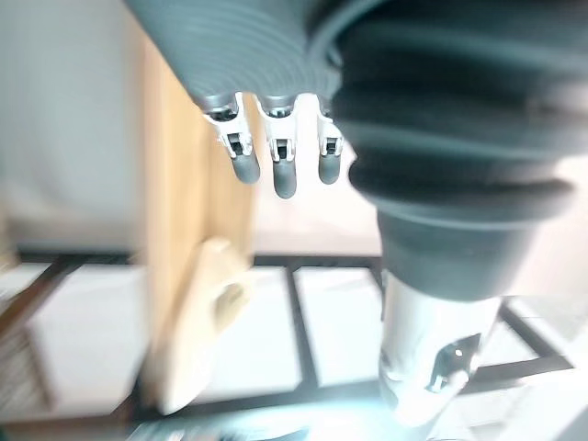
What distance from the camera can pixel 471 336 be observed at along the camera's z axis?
63 millimetres

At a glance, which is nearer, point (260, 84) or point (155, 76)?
point (260, 84)

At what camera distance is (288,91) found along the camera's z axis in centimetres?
7.2

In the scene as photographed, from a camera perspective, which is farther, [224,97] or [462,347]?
[224,97]

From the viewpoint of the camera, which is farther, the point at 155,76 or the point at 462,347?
the point at 155,76

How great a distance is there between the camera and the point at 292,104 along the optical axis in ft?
0.315

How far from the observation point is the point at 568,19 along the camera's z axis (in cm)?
3.8

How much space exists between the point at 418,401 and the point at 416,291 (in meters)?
0.046

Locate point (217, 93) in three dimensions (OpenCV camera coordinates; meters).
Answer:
(-0.024, -0.037, 0.077)

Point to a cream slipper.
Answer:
(198, 340)

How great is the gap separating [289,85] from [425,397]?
100 mm

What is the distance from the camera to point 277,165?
0.166 metres

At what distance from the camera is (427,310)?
0.225ft

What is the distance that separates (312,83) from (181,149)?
172 mm

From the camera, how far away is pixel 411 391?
0.289 feet

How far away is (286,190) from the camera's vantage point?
18.5 centimetres

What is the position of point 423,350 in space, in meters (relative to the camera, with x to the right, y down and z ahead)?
(0.031, 0.032, 0.071)
